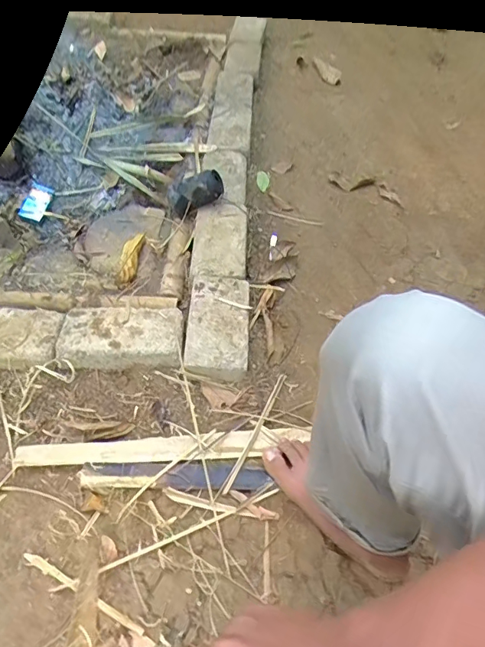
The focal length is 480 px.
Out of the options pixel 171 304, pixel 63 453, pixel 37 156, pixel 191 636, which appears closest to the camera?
pixel 191 636

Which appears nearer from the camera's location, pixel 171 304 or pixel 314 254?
pixel 171 304

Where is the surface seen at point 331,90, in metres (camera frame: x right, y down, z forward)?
(0.321, -0.839, 1.721)

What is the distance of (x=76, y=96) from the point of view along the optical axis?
5.006ft

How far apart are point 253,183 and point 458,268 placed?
0.548 metres

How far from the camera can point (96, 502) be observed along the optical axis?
71.6 centimetres

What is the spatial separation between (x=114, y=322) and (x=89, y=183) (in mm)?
593

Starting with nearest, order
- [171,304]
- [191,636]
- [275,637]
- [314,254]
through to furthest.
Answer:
[275,637] < [191,636] < [171,304] < [314,254]

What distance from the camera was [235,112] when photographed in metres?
1.406

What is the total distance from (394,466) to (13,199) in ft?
3.876

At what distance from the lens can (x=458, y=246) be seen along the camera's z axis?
42.85 inches

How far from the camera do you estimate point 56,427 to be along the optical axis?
787 mm

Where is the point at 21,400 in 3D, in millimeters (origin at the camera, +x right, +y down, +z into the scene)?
(-371, 129, 804)

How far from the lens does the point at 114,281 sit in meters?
0.935

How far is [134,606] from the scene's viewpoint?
63.7 cm

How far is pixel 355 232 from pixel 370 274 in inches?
5.48

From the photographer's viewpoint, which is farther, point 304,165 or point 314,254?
point 304,165

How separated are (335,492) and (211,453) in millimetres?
260

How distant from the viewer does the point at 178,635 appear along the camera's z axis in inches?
24.28

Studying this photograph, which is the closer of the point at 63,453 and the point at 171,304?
the point at 63,453

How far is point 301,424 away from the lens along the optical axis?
2.573 feet

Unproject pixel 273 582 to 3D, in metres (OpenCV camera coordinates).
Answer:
(0.042, 0.351, 0.648)

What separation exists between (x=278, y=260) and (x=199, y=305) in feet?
0.803
